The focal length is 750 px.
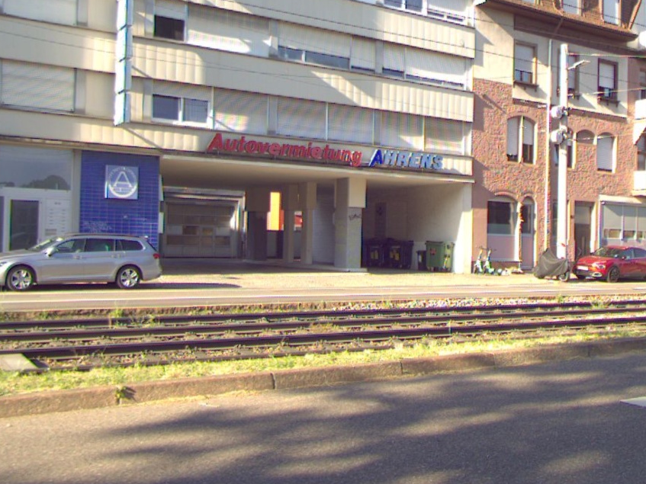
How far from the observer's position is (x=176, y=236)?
45.5 m

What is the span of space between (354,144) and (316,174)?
484cm

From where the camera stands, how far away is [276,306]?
1517 cm

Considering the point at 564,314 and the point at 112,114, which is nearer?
the point at 564,314

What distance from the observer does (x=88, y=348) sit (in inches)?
380

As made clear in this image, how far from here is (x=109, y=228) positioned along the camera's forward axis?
2547cm

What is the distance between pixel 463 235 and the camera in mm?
33216

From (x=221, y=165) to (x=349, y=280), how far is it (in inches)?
320

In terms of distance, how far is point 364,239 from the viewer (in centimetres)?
3802

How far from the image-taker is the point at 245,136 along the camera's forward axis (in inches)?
1080

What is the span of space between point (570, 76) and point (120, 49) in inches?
894

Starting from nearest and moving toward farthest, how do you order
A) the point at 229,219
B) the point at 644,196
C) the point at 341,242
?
the point at 341,242 < the point at 644,196 < the point at 229,219

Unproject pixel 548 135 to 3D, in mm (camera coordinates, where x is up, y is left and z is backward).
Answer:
(4304, -9472, -31014)

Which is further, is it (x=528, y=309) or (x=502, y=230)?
(x=502, y=230)

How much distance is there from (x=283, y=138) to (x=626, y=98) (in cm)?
2056

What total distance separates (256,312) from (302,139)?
15414 millimetres

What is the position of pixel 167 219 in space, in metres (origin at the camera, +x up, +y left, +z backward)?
(1.34, 9.26, -45.26)

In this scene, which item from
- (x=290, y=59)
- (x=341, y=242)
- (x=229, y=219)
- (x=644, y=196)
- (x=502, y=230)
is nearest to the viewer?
(x=290, y=59)

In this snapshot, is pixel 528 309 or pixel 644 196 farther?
pixel 644 196

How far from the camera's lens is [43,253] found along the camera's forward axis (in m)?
20.0

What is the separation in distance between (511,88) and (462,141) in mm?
3837

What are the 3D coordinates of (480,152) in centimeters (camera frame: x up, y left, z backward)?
(392, -716, -3360)

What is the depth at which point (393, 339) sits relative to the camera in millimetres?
10115
